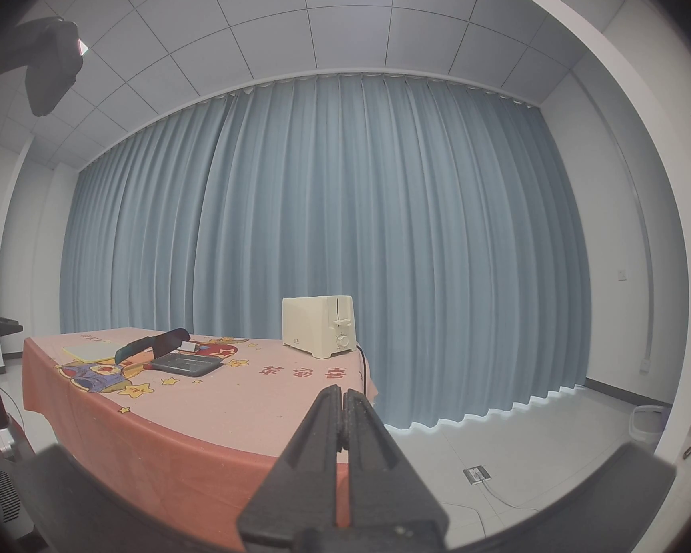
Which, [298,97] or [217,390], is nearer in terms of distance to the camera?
[217,390]

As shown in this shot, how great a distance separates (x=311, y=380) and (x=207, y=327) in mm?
1228

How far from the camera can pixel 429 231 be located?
1.205 meters

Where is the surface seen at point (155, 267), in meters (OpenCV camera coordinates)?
(-1.482, -0.079, 1.276)

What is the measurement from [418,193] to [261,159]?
1.095m

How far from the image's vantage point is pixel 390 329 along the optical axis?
3.978 feet

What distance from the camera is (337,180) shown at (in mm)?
1237

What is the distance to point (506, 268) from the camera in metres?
1.169

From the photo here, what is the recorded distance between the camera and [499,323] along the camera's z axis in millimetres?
1171

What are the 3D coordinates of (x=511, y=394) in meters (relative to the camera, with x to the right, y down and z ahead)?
(1.189, 0.836, 1.108)

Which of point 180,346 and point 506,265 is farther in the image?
point 506,265

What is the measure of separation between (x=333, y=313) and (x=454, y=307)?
96.9 cm

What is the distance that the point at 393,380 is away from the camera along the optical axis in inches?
47.22

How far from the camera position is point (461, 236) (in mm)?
1184

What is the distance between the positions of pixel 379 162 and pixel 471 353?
1369 mm

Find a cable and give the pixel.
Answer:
(364, 364)

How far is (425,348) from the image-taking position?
1.184 meters

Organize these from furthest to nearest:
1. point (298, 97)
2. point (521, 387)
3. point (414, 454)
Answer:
point (298, 97), point (521, 387), point (414, 454)
